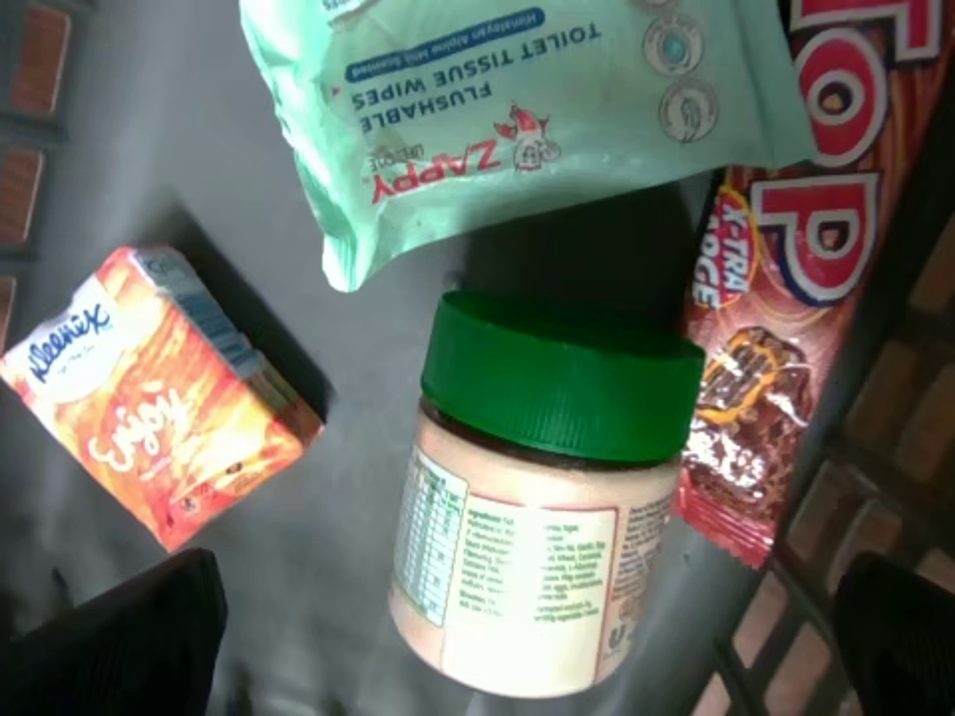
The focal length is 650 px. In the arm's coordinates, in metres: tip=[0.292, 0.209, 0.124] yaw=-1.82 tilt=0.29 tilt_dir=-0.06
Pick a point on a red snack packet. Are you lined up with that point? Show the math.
Red snack packet: at (800, 217)
Spot straight below the gripper: (529, 494)
Offset right in the image ≈ 0.066 m
Offset up in the image ≈ 0.058 m
Image right, in the arm's axes = (cos(yaw), sin(yaw)) = (cos(-1.82), sin(-1.82)) = (-0.247, -0.969)
Image up, in the arm's axes = (-sin(yaw), cos(yaw)) = (0.969, -0.247)
Move = offset right · image right + offset up · image up = 0.066 · (-0.247, -0.969) + 0.058 · (0.969, -0.247) = (0.040, -0.078) m
Target = tip + move = (0.292, 0.209) + (0.040, -0.078) = (0.332, 0.131) m
Length of the move = √(0.040² + (-0.078)²) = 0.088 m
Lined up (within 0.02 m)? 0.088 ≥ 0.02, so no
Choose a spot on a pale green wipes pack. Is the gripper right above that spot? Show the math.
Pale green wipes pack: at (476, 112)
Spot straight below the gripper: (529, 494)
Offset right in the image ≈ -0.015 m
Offset up in the image ≈ 0.081 m
Image right, in the arm's axes = (cos(yaw), sin(yaw)) = (cos(-1.82), sin(-1.82)) = (-0.247, -0.969)
Image up, in the arm's axes = (-sin(yaw), cos(yaw)) = (0.969, -0.247)
Move = offset right · image right + offset up · image up = -0.015 · (-0.247, -0.969) + 0.081 · (0.969, -0.247) = (0.082, -0.005) m
Target = tip + move = (0.292, 0.209) + (0.082, -0.005) = (0.374, 0.204) m
Length of the move = √(0.082² + (-0.005)²) = 0.082 m
Lined up (within 0.02 m)? 0.082 ≥ 0.02, so no
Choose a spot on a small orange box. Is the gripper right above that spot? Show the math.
Small orange box: at (136, 374)
Spot straight below the gripper: (529, 494)
Offset right in the image ≈ -0.108 m
Offset up in the image ≈ 0.015 m
Image right, in the arm's axes = (cos(yaw), sin(yaw)) = (cos(-1.82), sin(-1.82)) = (-0.247, -0.969)
Image up, in the arm's axes = (-sin(yaw), cos(yaw)) = (0.969, -0.247)
Move = offset right · image right + offset up · image up = -0.108 · (-0.247, -0.969) + 0.015 · (0.969, -0.247) = (0.041, 0.101) m
Target = tip + move = (0.292, 0.209) + (0.041, 0.101) = (0.333, 0.310) m
Length of the move = √(0.041² + 0.101²) = 0.109 m
Lined up (within 0.02 m)? 0.109 ≥ 0.02, so no
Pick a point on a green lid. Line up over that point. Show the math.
Green lid: at (573, 386)
Spot straight below the gripper: (529, 494)
Offset right in the image ≈ 0.008 m
Offset up in the image ≈ 0.023 m
Image right, in the arm's axes = (cos(yaw), sin(yaw)) = (cos(-1.82), sin(-1.82)) = (-0.247, -0.969)
Image up, in the arm's axes = (-sin(yaw), cos(yaw)) = (0.969, -0.247)
Move = offset right · image right + offset up · image up = 0.008 · (-0.247, -0.969) + 0.023 · (0.969, -0.247) = (0.020, -0.013) m
Target = tip + move = (0.292, 0.209) + (0.020, -0.013) = (0.312, 0.196) m
Length of the move = √(0.020² + (-0.013)²) = 0.024 m
Lined up to begin with (within 0.02 m)? 0.024 ≥ 0.02, so no
